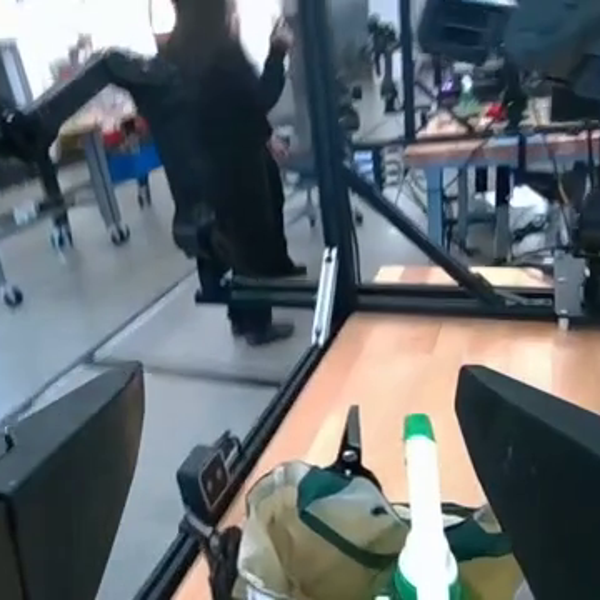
Along the tool axis, the spray bottle sits beyond the tool tip by 90 mm.
To center on the spray bottle, the arm must translate right.
